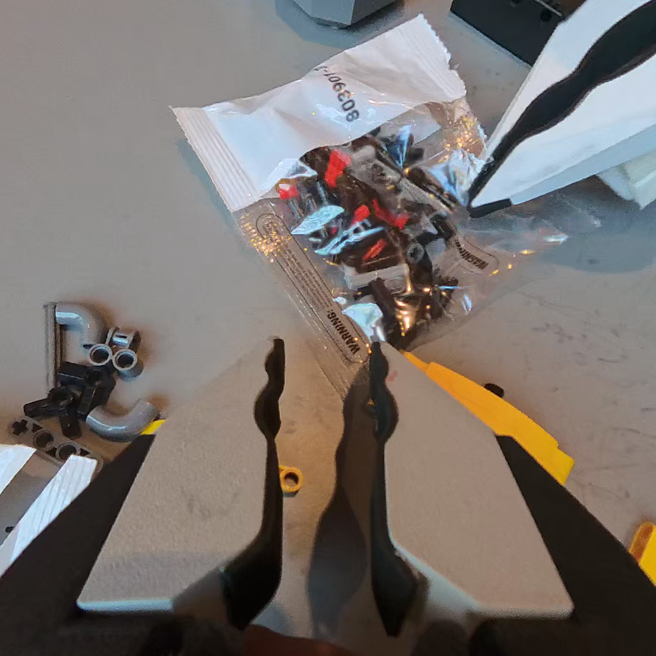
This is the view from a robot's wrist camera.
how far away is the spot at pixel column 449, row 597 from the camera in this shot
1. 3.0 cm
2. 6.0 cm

2. 6.0 cm

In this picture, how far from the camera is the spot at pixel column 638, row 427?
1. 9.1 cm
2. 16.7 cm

2. 16.7 cm

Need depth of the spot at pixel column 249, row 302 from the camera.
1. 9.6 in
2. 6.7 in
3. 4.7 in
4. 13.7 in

2. 6.7 in

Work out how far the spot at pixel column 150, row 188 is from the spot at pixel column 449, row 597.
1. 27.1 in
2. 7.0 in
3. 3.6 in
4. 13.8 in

2. 7.0 in

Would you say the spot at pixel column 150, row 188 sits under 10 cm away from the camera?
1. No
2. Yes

1. No

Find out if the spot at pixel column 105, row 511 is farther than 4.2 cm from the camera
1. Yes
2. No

1. Yes

